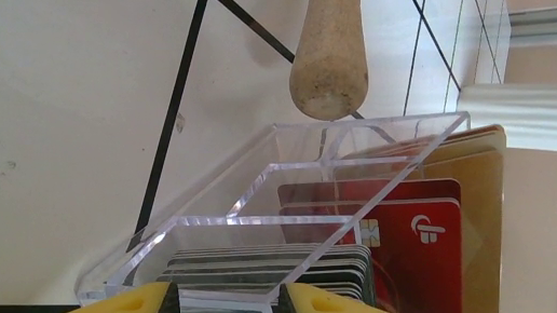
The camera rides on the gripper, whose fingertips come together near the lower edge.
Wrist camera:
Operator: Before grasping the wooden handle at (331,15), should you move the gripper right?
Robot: Yes
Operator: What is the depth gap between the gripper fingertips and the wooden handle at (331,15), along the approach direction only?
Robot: Approx. 2.5 inches.
